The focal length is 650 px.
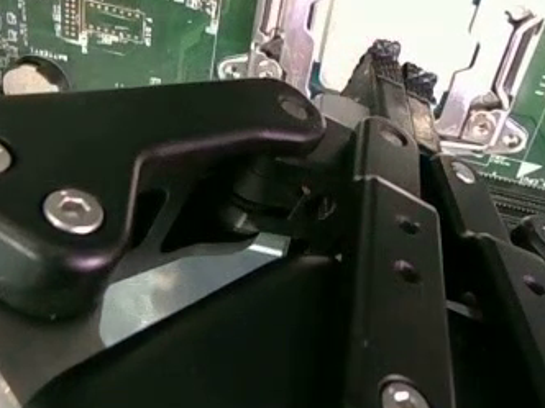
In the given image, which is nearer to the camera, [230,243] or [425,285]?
[425,285]

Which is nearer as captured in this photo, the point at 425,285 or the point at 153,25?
the point at 425,285

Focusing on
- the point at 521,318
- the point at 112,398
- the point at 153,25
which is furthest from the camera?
the point at 153,25

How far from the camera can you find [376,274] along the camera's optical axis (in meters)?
0.08

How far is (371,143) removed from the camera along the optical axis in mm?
113

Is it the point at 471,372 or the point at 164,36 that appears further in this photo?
the point at 164,36

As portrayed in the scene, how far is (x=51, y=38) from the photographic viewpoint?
0.22 meters

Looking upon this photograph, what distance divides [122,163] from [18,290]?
20mm

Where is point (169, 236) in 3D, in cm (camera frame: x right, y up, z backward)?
(-1.6, -0.5, -10.3)

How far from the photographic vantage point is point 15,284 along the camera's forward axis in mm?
72

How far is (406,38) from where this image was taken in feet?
0.61

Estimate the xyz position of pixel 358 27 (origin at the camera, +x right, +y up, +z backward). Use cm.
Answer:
(2.5, 5.2, -18.6)

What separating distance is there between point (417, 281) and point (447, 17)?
12.0cm

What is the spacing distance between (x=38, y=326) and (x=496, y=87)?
0.515ft

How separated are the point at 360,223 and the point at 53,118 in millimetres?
42

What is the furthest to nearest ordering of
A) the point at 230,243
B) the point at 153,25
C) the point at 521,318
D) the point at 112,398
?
the point at 153,25
the point at 230,243
the point at 521,318
the point at 112,398

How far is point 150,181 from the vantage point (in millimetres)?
90

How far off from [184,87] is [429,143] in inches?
2.11

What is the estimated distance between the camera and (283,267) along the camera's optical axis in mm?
87

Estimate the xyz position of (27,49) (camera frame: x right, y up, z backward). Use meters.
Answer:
(-0.082, 0.052, -0.223)

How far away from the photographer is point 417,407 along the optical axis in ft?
0.21

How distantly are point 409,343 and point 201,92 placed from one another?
0.173 ft

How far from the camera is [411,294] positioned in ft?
0.26
